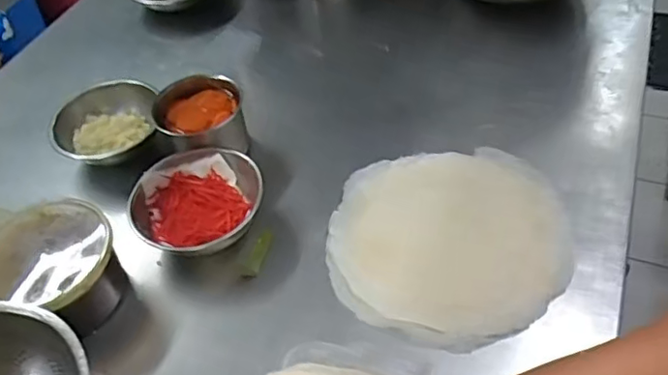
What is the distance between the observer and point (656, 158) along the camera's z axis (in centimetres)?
180.2

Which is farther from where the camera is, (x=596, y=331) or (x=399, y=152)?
(x=399, y=152)

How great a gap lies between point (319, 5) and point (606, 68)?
19.54 inches

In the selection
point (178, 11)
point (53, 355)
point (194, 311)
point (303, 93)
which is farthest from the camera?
point (178, 11)

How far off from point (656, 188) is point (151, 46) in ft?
4.797

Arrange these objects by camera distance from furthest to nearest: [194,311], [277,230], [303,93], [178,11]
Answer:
[178,11], [303,93], [277,230], [194,311]

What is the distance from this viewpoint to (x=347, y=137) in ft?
2.730

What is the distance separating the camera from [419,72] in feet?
2.849

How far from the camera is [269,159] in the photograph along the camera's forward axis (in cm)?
80.6

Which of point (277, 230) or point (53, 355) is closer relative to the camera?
point (53, 355)

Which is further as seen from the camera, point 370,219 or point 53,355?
point 370,219

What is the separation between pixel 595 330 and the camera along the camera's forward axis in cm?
60.0

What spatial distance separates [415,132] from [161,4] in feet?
1.712

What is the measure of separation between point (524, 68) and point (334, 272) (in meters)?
0.442

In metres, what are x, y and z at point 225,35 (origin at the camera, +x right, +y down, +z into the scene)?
(-0.190, -0.265, 1.031)

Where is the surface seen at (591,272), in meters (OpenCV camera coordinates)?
(0.283, 0.093, 0.651)

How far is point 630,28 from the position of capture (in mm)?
920

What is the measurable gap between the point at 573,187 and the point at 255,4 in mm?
652

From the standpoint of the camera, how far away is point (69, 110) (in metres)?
0.807

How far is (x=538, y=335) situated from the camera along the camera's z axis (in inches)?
23.82

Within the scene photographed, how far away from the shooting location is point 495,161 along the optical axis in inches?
29.81

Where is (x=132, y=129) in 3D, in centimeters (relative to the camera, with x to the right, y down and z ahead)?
(-28.3, -8.1, 83.0)

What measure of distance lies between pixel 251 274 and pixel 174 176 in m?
0.166
